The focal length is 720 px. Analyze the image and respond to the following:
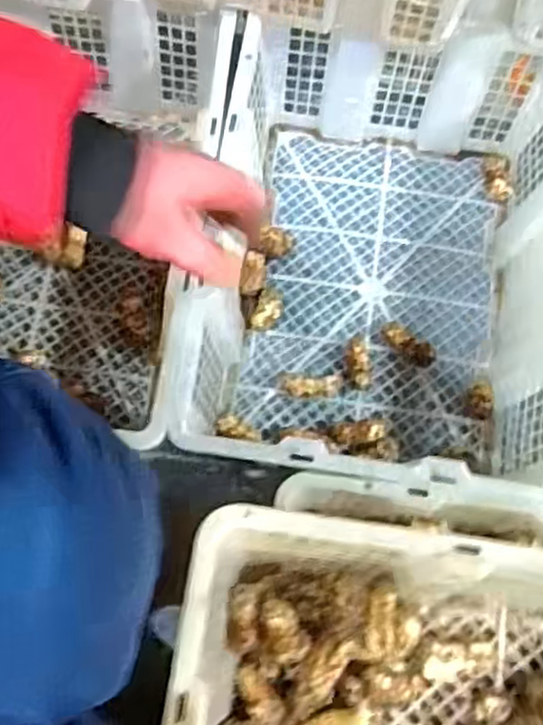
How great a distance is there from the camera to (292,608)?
0.497 meters

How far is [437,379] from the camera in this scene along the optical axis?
768 mm

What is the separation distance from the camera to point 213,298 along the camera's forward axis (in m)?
0.655

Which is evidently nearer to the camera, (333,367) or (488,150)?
(333,367)

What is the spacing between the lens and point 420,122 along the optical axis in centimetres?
83.5

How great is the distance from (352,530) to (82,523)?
20.9 cm

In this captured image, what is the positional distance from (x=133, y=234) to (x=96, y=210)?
23 mm

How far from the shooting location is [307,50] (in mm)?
758

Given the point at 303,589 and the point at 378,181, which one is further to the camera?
the point at 378,181

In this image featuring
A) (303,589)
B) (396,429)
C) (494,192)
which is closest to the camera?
(303,589)

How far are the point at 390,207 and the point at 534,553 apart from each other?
49.5cm

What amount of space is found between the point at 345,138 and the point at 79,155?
53.5cm

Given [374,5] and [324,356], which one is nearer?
[374,5]

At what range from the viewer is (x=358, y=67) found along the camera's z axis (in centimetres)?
78.0

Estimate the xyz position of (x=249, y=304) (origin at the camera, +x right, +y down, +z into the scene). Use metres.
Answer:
(-0.024, -0.064, 0.800)

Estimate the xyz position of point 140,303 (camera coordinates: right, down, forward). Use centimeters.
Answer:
(-14.1, -6.4, 77.7)

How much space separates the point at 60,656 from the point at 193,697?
0.161 meters

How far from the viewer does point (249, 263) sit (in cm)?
79.3

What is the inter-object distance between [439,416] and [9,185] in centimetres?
53.0

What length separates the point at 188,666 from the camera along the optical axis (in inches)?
15.71

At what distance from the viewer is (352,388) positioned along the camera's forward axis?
76.0 centimetres

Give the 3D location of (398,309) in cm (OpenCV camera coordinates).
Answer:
(13.9, -5.7, 79.4)

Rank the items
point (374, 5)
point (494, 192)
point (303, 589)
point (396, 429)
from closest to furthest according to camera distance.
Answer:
point (303, 589) → point (374, 5) → point (396, 429) → point (494, 192)
